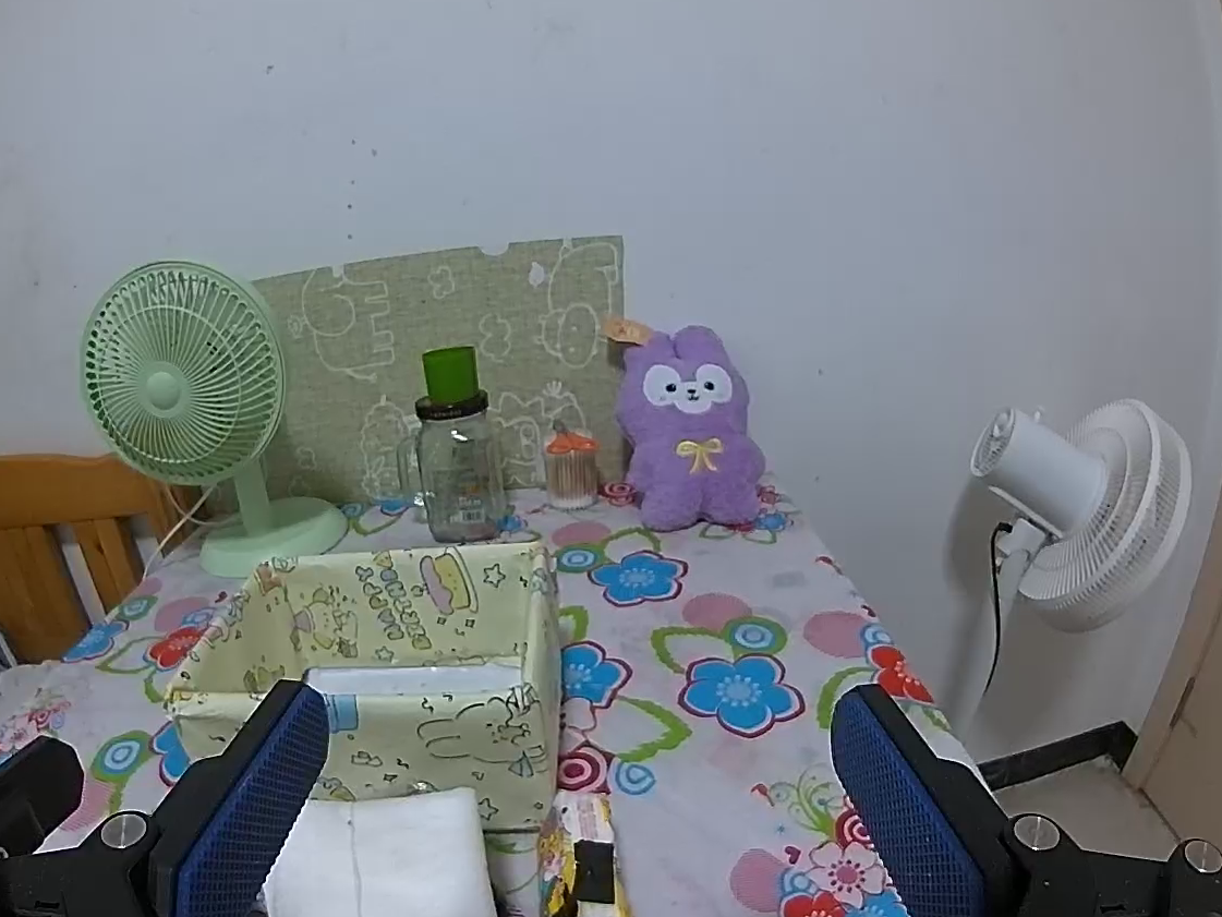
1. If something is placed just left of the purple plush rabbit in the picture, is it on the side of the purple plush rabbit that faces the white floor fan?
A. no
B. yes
A. no
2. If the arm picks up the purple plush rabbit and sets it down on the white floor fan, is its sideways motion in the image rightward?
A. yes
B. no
A. yes
